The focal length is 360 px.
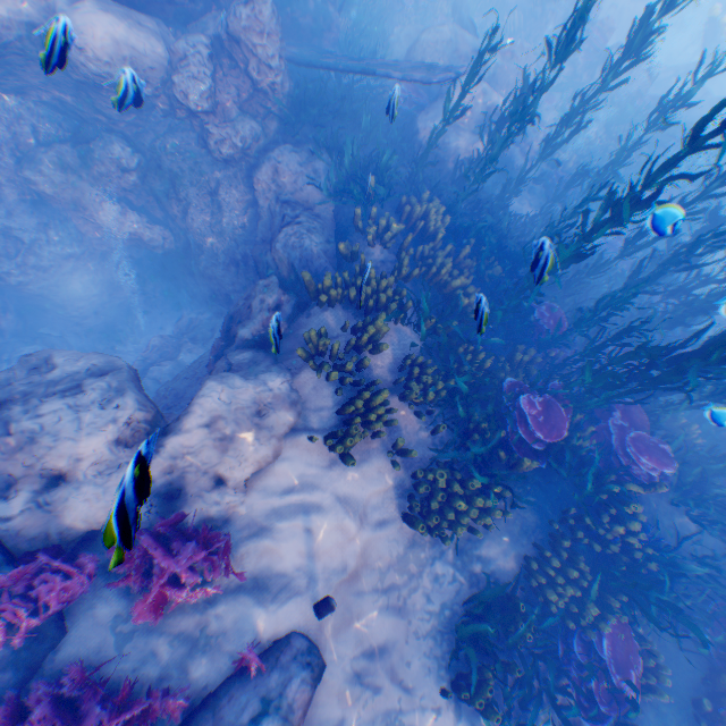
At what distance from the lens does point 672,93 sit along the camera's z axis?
21.9 metres

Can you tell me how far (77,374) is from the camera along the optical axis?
20.0 feet

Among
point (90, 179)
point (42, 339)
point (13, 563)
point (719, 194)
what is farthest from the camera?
point (42, 339)

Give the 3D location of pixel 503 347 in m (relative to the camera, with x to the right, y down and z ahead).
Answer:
(3.51, -0.38, 9.10)

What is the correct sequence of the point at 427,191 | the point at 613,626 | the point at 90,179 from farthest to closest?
the point at 90,179, the point at 427,191, the point at 613,626

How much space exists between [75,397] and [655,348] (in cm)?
928

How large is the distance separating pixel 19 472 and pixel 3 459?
0.28m

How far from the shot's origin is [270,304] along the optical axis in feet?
24.9

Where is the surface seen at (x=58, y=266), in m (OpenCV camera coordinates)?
(-9.62, -3.06, 11.46)

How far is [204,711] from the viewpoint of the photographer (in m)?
4.54

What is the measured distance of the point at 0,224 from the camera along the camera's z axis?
399 inches

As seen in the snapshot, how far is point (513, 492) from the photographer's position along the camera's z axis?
677 cm

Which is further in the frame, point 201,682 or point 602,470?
point 602,470

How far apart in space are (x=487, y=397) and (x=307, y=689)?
536 cm

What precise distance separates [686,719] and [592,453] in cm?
473

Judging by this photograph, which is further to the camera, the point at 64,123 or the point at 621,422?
the point at 64,123

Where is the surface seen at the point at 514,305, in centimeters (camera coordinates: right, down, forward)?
(345, -131, 827)

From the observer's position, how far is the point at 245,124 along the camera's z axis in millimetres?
9359

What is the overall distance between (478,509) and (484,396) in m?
2.08

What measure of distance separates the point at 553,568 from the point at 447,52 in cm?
1586

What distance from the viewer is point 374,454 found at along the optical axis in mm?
6605

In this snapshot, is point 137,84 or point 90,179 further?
point 90,179

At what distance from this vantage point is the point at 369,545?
6.19m
